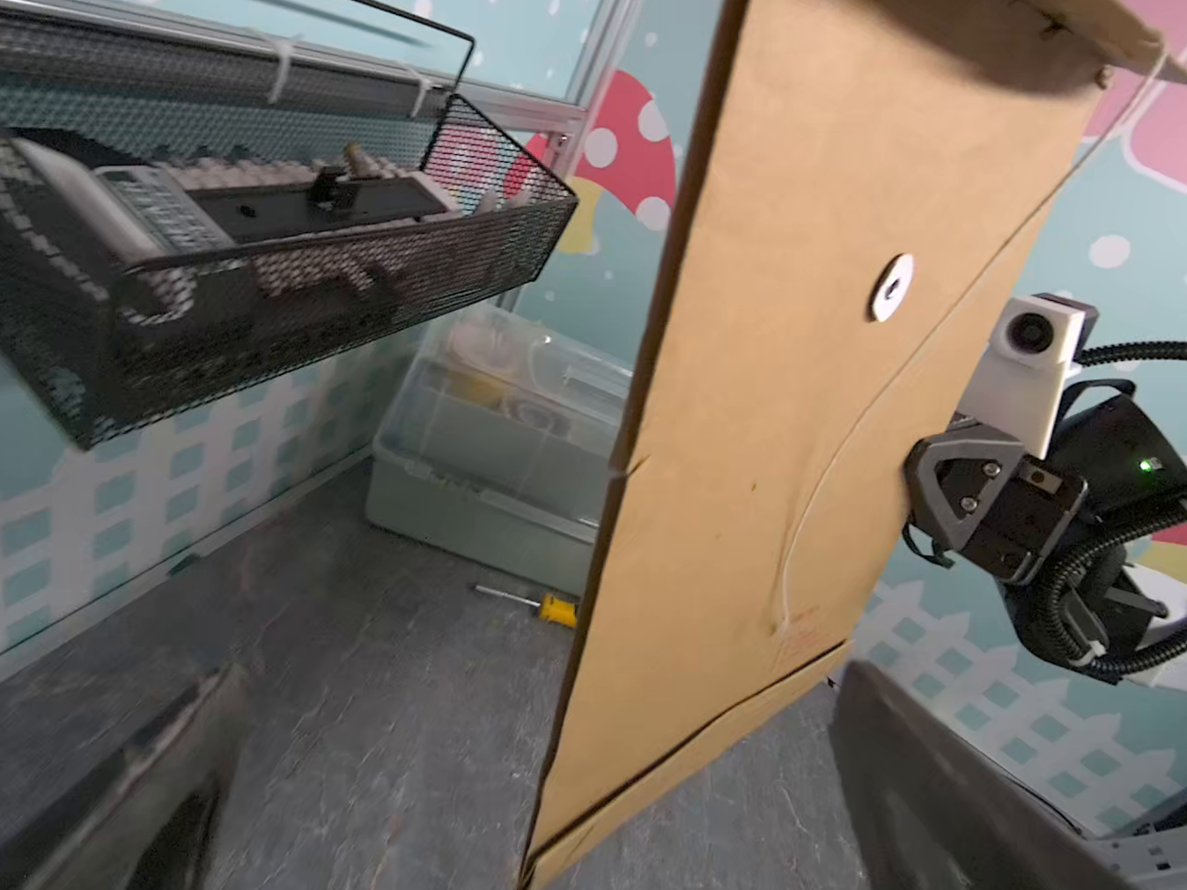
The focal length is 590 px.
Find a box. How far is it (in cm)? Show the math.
Pixel: (492, 445)
Edges: (464, 555), (546, 329)
Apparent span = sqrt((546 - 464)**2 + (555 - 329)**2) = 240 px
Actual span ~ 26.6 cm
Depth = focal length * actual span / apparent span = 590 * 26.6 / 240 = 65.4 cm
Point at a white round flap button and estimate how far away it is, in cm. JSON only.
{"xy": [897, 280], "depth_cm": 21.0}
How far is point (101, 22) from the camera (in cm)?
27.1
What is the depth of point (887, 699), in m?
0.08
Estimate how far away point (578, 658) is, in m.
0.19
